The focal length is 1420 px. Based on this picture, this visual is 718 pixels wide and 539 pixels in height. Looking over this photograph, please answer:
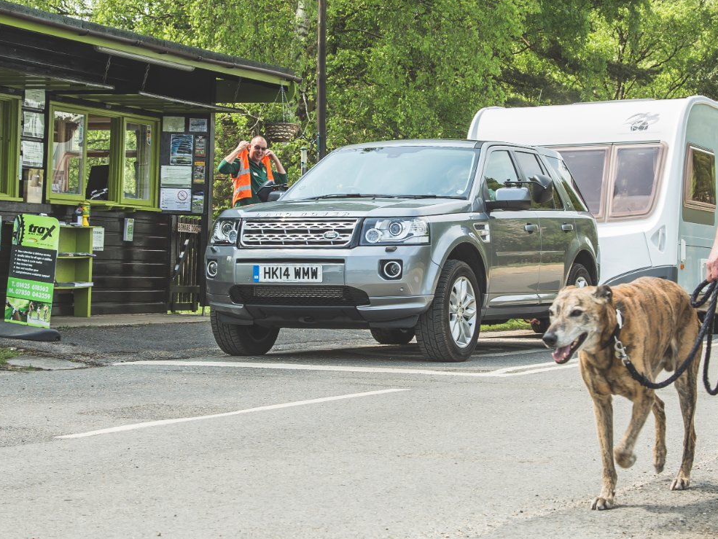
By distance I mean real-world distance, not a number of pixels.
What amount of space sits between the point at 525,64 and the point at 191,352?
32556mm

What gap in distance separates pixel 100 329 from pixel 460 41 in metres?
17.4

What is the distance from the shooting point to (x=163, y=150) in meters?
21.1

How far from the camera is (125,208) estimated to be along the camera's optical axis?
20.2m

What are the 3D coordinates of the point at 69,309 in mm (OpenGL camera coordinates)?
(-3883, -532, -19146)

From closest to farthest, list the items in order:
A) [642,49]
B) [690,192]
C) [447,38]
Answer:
1. [690,192]
2. [447,38]
3. [642,49]

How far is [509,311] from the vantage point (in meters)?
14.2

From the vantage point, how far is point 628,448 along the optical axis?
5.96 m

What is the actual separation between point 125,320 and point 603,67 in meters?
28.6

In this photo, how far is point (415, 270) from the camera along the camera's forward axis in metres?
12.5

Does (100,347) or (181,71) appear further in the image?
(181,71)

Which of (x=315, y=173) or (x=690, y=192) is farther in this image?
(x=690, y=192)

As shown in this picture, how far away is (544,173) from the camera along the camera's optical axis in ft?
50.9

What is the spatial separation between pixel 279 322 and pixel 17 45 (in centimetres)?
556

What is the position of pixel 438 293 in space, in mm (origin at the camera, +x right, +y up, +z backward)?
(723, -216, -12905)

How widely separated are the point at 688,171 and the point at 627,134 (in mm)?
912

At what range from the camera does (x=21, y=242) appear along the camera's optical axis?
48.9 feet

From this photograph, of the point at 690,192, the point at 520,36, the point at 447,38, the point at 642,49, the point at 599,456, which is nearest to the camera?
the point at 599,456

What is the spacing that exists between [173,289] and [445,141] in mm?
7797

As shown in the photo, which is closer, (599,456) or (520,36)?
(599,456)

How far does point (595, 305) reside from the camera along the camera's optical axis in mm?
5873

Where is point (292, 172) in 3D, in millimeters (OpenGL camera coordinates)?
(-1627, 2382, -34704)

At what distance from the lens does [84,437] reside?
7932mm
